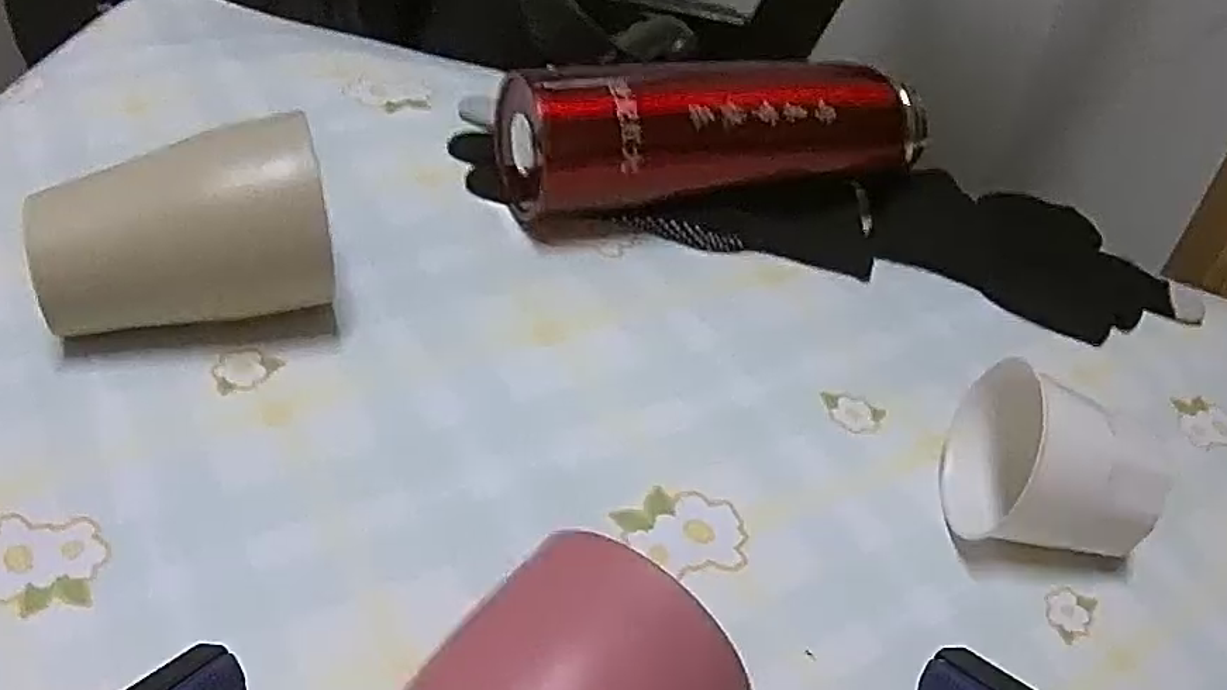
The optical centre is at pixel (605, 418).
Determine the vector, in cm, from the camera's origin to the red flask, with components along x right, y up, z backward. (4.5, 11.2, -42.5)
